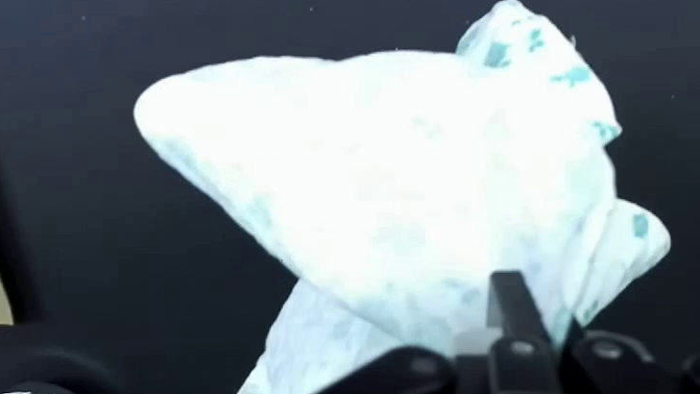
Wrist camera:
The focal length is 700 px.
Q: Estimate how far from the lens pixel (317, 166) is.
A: roughly 7.2 inches
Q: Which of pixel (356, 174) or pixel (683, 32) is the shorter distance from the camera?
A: pixel (356, 174)
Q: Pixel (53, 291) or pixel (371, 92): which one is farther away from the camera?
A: pixel (53, 291)
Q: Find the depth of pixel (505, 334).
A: roughly 5.3 inches
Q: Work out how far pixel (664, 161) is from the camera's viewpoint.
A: roughly 17.3 inches
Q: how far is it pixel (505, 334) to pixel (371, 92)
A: roughly 3.2 inches
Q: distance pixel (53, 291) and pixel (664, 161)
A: roughly 16.1 inches
